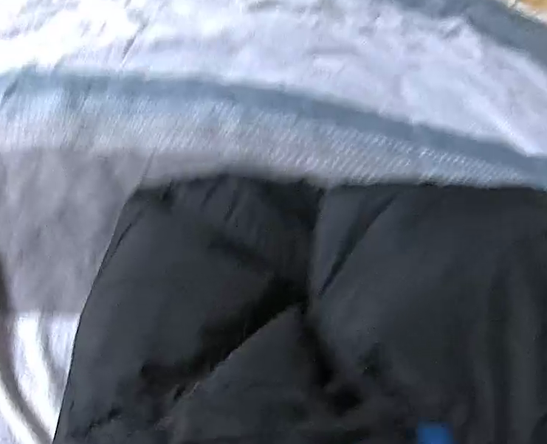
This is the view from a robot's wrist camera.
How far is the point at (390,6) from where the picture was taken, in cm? 66.6 centimetres
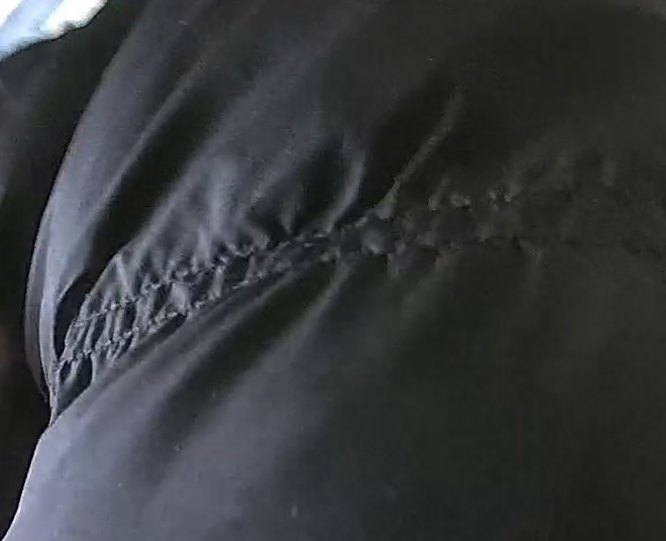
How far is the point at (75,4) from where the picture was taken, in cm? 70.0 centimetres
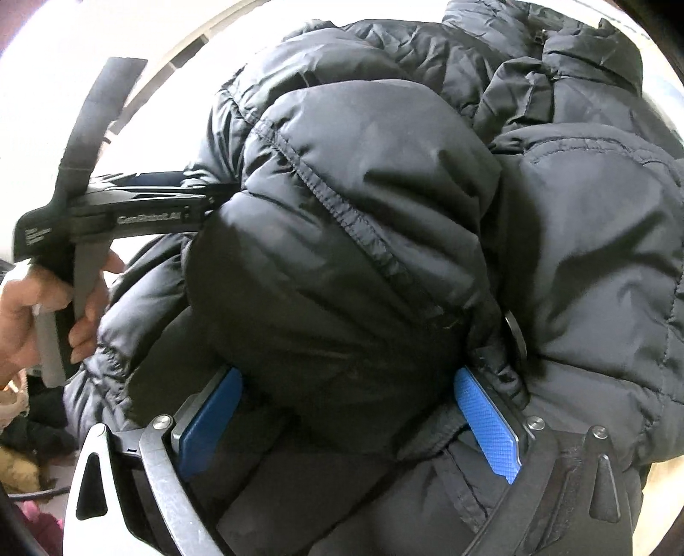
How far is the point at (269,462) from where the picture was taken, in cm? 11.5 centimetres
